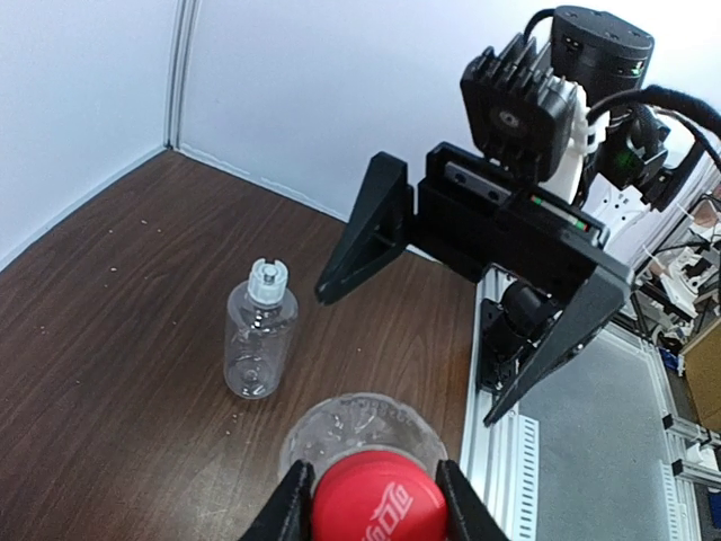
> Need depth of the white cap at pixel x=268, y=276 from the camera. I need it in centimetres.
30.8 centimetres
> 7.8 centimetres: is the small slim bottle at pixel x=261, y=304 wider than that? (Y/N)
N
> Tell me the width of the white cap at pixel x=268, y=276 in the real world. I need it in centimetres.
3.3 centimetres
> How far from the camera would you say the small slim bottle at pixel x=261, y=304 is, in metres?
0.317 metres
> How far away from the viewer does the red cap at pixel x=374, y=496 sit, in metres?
0.069 metres
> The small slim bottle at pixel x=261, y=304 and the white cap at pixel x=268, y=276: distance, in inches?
1.1 inches
